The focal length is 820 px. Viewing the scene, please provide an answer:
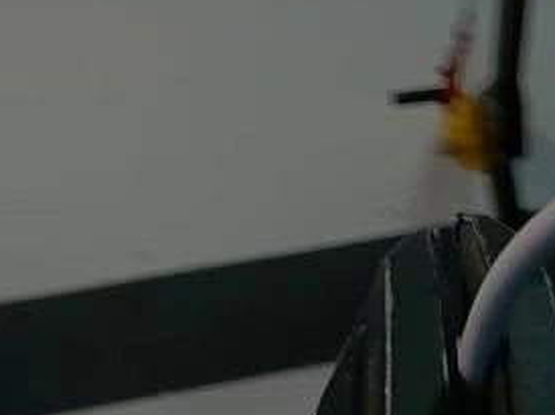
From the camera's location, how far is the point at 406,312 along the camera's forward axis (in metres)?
0.080

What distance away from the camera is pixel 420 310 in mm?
80

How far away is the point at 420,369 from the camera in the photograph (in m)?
0.075

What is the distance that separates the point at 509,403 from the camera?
0.071 metres

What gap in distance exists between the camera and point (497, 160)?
879 millimetres

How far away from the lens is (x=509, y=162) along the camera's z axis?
0.878 metres

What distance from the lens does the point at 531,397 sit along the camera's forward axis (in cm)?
7.1

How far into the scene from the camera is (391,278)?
0.085m
